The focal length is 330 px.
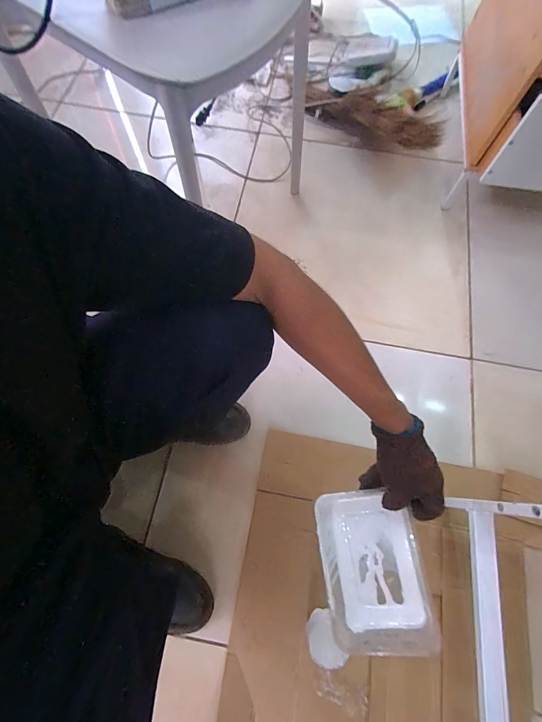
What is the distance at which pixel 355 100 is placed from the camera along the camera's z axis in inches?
33.23

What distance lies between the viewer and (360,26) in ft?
4.049

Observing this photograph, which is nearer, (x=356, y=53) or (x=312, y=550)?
(x=312, y=550)

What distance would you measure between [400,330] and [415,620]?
0.544m

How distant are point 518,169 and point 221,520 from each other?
0.938m

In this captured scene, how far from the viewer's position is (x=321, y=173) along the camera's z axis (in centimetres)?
96.4

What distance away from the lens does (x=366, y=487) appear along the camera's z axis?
1.398 ft

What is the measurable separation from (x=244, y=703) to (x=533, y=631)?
19.80 inches

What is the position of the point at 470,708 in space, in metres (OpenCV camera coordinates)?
(0.320, 0.556, 0.531)

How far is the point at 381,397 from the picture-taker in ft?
1.164

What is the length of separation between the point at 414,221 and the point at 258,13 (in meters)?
0.597

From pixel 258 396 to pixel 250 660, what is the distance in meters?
0.464

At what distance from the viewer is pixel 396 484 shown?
406 mm

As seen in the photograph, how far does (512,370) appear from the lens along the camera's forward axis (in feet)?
2.409

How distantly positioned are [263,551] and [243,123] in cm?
113.9

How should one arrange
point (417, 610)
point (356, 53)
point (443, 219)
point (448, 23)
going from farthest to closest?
point (448, 23) → point (356, 53) → point (443, 219) → point (417, 610)

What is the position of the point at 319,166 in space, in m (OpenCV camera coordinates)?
(0.142, -0.571, 0.976)

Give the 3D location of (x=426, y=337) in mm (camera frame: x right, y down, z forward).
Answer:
(354, -53, 755)

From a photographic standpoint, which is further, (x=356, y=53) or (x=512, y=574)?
(x=356, y=53)

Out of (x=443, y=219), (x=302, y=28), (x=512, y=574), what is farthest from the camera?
(x=443, y=219)

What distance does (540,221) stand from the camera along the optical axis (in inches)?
34.40

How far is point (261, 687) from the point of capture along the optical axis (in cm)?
53.6
